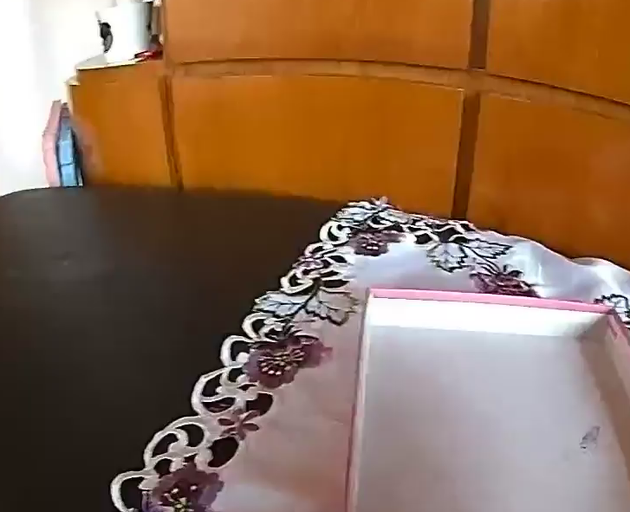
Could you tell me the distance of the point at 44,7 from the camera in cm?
128.9

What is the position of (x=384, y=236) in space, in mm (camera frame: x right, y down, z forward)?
(67, -20, 520)

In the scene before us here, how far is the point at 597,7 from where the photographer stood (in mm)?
435

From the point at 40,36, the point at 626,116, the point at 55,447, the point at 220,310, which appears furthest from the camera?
the point at 40,36

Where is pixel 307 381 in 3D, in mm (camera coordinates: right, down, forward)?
(-5, 82, 343)

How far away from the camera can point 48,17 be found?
1297 millimetres

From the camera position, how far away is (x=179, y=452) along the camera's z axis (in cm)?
29.3

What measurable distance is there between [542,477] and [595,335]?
5.84 inches

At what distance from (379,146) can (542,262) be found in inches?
8.96

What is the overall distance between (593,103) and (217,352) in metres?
0.433

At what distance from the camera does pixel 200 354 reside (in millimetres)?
377

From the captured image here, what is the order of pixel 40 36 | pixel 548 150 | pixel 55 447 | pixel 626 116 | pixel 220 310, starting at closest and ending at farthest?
1. pixel 55 447
2. pixel 220 310
3. pixel 626 116
4. pixel 548 150
5. pixel 40 36

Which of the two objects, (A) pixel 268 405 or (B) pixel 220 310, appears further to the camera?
(B) pixel 220 310

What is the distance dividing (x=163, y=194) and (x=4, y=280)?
9.43 inches

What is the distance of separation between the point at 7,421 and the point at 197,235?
0.946 feet

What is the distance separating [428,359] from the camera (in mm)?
349

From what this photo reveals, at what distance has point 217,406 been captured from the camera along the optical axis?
328mm

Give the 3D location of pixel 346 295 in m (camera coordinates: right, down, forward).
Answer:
(0.025, 0.032, 0.431)

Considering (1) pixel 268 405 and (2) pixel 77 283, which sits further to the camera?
(2) pixel 77 283

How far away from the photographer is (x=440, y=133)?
56.6cm

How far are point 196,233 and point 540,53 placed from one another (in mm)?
402

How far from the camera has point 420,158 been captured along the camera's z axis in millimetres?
588

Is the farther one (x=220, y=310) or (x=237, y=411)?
(x=220, y=310)
